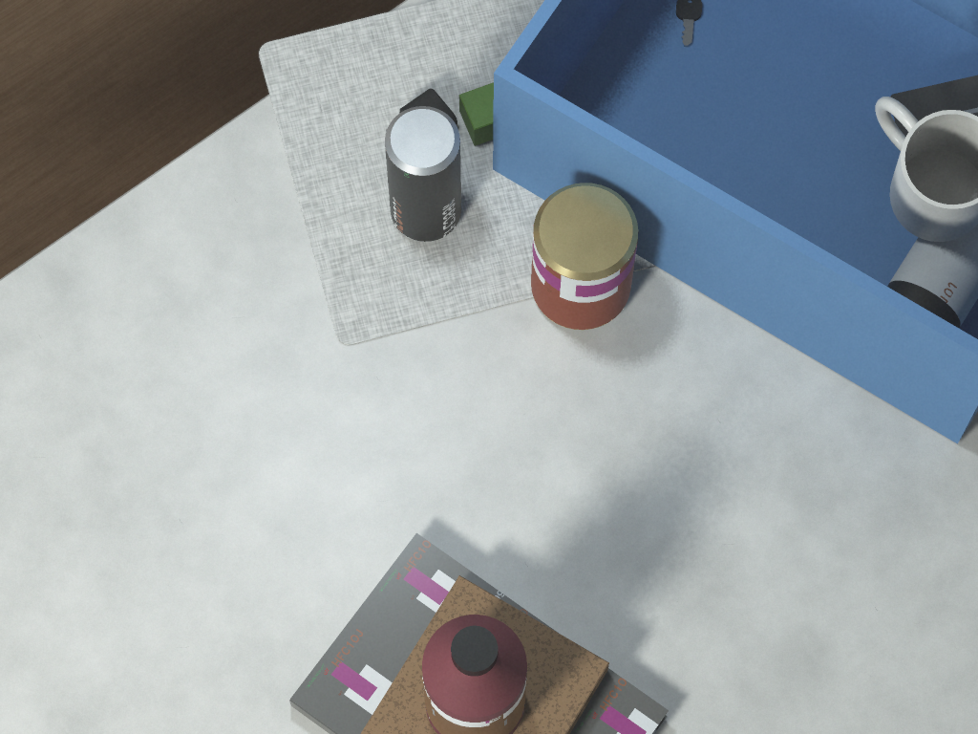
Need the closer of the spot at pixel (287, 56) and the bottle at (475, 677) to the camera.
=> The bottle at (475, 677)
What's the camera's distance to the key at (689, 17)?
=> 2.15 m
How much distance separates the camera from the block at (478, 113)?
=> 2.09 m
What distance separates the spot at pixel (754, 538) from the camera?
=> 2.02 m
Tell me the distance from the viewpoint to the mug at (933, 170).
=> 2.03 m
